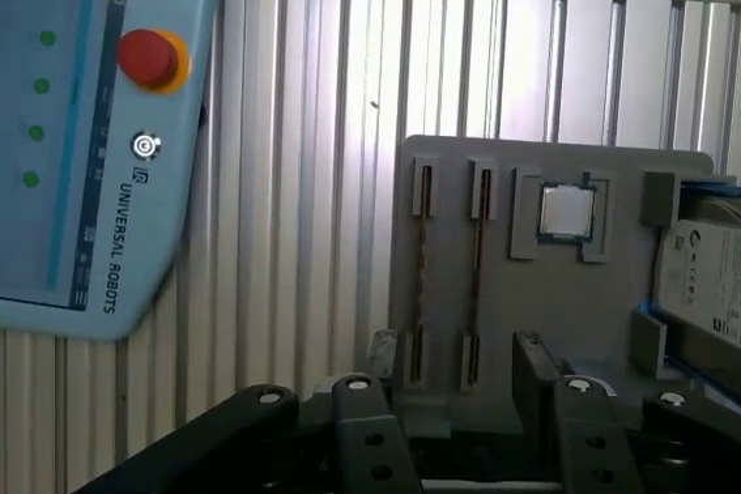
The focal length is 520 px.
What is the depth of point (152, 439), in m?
0.34
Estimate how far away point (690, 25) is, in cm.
33.8
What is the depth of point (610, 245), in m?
0.34
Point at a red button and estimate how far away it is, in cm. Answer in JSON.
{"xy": [147, 55], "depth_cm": 27.8}
